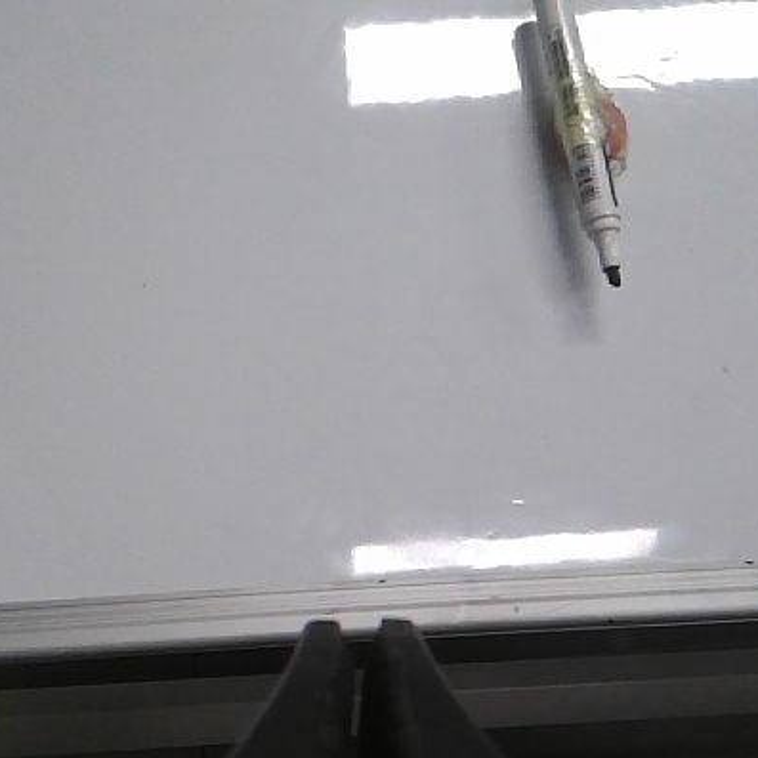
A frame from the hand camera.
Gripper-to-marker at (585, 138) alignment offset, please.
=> Right 9.0 cm; up 4.6 cm
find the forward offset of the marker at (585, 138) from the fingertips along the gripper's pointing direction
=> Approximately 27.4 cm
